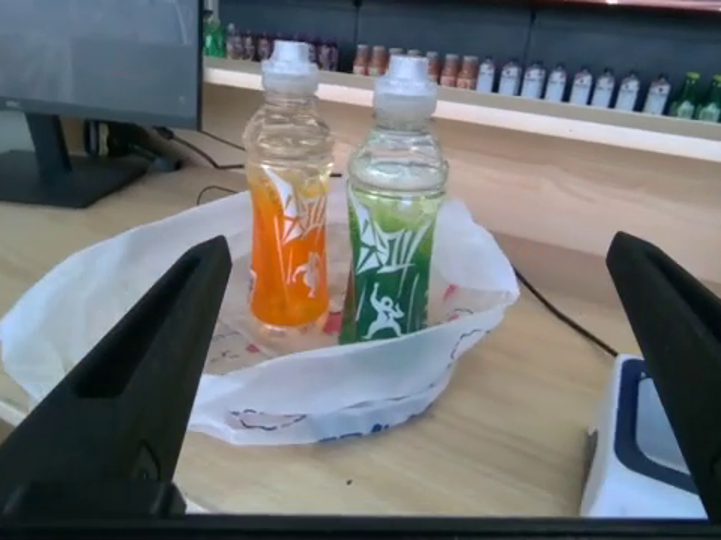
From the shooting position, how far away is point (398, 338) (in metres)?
0.333

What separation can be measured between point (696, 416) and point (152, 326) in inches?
3.87

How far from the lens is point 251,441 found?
0.312m

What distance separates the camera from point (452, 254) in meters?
0.398

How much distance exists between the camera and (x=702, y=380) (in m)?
0.081

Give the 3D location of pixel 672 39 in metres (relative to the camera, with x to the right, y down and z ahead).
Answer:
(1.134, -0.840, 1.708)

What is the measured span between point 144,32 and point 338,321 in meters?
0.462

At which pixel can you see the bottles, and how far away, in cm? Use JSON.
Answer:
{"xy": [283, 197], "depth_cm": 36.0}

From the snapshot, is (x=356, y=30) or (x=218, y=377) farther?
(x=356, y=30)

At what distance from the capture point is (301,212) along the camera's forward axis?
370mm

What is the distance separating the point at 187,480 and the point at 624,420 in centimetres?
26.0

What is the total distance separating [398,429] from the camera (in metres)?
0.339

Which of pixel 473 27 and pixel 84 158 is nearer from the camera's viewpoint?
pixel 84 158

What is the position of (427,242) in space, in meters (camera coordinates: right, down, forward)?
(0.045, -0.019, 0.328)

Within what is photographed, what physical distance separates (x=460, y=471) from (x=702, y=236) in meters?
0.440

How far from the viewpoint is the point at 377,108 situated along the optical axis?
0.981ft

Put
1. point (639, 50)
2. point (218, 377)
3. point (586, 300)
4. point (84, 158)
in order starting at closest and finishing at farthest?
point (218, 377) → point (586, 300) → point (84, 158) → point (639, 50)

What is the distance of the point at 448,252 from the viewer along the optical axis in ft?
1.309
